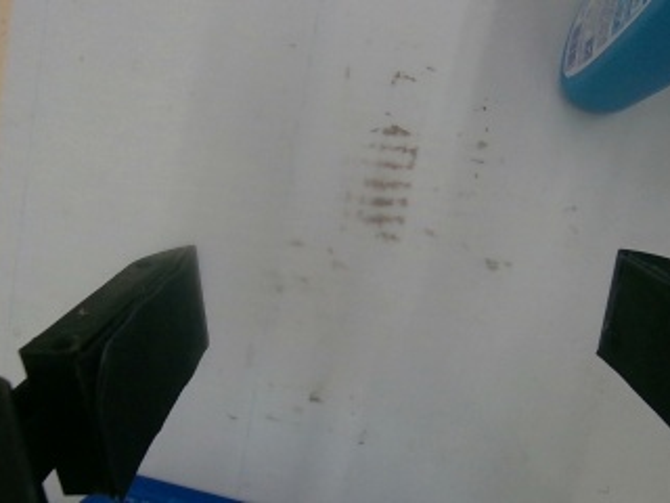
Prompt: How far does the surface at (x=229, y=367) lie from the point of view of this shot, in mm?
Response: 308

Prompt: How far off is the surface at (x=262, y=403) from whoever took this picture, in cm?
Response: 30.7

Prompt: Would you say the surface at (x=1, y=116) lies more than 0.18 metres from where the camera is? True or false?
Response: true

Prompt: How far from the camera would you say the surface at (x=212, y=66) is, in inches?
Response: 11.7

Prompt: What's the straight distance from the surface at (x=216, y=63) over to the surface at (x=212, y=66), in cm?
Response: 0.3

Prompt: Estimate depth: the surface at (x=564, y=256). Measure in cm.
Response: 27.8

